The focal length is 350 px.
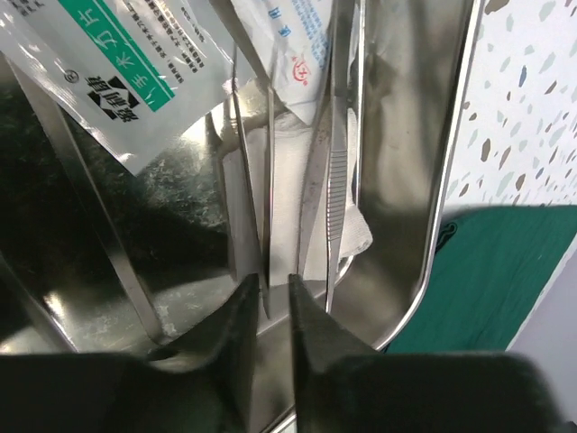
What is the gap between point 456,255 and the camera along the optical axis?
315 mm

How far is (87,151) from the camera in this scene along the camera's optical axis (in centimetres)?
9.8

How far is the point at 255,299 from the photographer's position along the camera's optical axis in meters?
0.12

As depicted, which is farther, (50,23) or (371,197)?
(371,197)

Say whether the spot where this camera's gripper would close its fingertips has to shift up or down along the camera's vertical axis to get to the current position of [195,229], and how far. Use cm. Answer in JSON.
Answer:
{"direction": "up", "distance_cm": 2.1}

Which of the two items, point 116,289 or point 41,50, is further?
point 116,289

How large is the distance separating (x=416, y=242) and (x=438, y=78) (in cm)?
7.7

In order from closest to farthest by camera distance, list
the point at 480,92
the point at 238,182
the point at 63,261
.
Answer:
the point at 63,261 < the point at 238,182 < the point at 480,92

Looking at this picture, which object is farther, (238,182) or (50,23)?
(238,182)

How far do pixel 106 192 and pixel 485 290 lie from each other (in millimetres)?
448

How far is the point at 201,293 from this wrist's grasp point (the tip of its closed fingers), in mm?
32

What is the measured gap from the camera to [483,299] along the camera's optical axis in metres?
0.44

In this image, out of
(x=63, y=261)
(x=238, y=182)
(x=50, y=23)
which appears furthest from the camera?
(x=238, y=182)

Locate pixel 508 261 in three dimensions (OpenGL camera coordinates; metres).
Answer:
(0.267, -0.052, -0.434)

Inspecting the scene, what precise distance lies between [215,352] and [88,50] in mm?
77

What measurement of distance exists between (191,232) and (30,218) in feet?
0.16

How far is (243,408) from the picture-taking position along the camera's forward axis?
89 mm

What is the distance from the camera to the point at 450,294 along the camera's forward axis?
35.1 centimetres

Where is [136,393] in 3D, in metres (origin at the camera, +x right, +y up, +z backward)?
(-0.016, -0.018, -0.035)

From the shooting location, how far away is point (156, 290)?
5.25 inches

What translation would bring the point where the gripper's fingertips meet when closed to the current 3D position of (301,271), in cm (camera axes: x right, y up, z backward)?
(1.1, 0.1, -1.2)

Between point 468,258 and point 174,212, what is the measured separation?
30.2 centimetres

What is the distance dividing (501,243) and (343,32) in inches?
13.72

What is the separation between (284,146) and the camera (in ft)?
0.42

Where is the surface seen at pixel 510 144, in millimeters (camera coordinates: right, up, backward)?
(180, 62, -290)

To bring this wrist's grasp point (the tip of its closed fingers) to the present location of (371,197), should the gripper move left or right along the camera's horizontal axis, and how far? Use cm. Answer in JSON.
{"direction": "right", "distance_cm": 4.9}

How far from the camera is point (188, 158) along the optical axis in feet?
0.38
